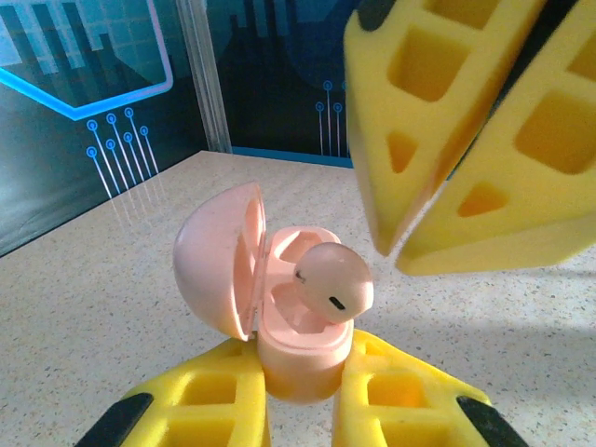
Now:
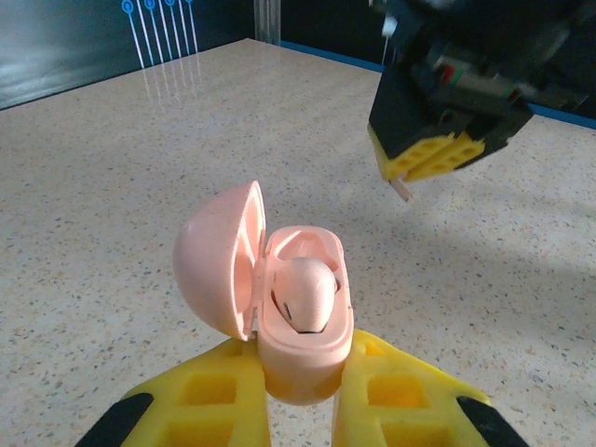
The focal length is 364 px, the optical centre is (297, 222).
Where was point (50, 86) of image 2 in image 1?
[28, 233]
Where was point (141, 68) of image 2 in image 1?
[109, 199]
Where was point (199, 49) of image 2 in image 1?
[160, 170]
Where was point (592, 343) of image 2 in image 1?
[515, 392]
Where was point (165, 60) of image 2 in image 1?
[130, 187]
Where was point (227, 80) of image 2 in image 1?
[187, 197]
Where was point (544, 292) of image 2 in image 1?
[473, 353]
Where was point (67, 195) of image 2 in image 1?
[54, 341]
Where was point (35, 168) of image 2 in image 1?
[22, 319]
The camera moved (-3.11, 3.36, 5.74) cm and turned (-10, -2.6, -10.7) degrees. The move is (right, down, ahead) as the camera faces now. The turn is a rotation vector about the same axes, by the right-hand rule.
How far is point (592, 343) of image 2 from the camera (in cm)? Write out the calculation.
Match in image 1: (515, 392)
Lens distortion: small
With the camera's turn undone = (515, 392) rotated by (10, 2.6, 10.7) degrees = (493, 360)
Shift in x = 493 - 592 = -99 px
Pixels from centre = 493 - 297 = 196 px
Depth = (focal length · move right - pixels from centre · move ahead) / shift = (364 · (-3.11) - 196 · 5.74) / (-99) = (-1132.04 - 1125.04) / (-99) = -2257.08 / (-99) = 22.8 cm
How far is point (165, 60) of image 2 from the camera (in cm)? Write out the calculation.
Match in image 1: (130, 187)
Lens distortion: small
With the camera's turn undone = (130, 187) rotated by (10, 2.6, 10.7) degrees = (159, 93)
Shift in y = 93 - 60 = 33 px
Pixels from centre = 93 - 222 = -129 px
Depth = (focal length · move down - pixels from centre · move ahead) / shift = (364 · 3.36 - (-129) · 5.74) / 33 = (1223.04 - (-740.46)) / 33 = 1963.5 / 33 = 59.5 cm
